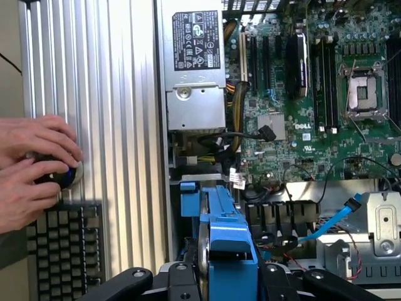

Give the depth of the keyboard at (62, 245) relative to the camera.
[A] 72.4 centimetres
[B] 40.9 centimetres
B

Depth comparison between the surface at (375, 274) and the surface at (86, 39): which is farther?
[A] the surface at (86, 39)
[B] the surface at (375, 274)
A

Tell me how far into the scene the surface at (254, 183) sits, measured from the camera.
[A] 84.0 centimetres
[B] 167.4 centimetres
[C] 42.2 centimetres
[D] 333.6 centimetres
C

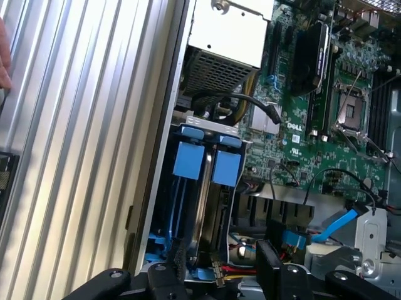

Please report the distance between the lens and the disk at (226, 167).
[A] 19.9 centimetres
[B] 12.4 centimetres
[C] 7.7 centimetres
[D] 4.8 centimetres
A

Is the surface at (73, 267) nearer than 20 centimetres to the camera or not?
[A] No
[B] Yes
A

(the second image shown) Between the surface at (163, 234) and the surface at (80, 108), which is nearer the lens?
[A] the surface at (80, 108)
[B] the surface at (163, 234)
B

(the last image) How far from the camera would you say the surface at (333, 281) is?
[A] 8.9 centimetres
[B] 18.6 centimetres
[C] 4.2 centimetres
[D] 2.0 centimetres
A

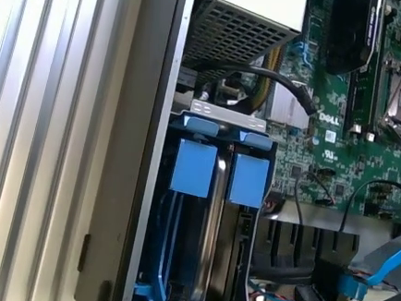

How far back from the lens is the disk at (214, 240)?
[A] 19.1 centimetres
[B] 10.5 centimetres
A

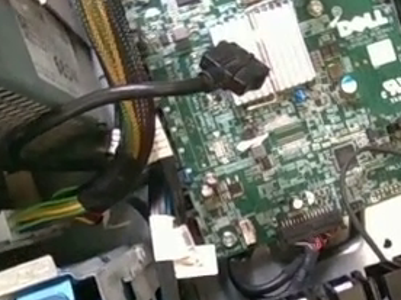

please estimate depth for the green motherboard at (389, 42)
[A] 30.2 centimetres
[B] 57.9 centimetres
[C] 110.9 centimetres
A

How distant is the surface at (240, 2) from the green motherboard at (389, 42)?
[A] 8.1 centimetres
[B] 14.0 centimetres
A

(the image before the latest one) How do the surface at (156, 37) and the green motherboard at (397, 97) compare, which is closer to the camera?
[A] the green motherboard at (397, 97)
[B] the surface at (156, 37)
B

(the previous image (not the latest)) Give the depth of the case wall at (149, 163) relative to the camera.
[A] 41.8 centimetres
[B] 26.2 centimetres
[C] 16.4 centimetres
C

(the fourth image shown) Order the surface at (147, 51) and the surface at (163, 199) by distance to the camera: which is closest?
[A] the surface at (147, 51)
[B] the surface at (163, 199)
B

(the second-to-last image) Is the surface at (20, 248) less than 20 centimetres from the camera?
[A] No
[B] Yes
A

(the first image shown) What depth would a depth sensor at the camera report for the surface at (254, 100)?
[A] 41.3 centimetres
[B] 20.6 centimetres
A

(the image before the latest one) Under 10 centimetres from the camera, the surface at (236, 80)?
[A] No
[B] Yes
A

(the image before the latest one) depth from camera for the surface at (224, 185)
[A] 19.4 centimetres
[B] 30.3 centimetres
A

